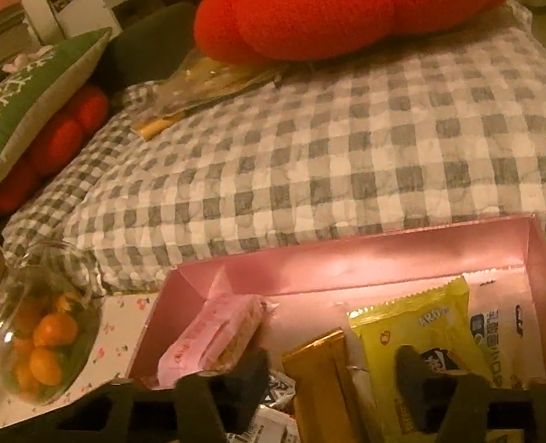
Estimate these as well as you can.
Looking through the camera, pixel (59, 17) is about 118.5cm away.
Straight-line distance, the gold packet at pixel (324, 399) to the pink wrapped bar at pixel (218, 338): 7.2cm.
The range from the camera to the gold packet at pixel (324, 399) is 19.7cm.
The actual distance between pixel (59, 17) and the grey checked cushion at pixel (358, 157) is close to 144.5cm.
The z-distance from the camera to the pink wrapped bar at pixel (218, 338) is 23.0cm.
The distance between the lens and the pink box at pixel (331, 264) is 25.9cm.
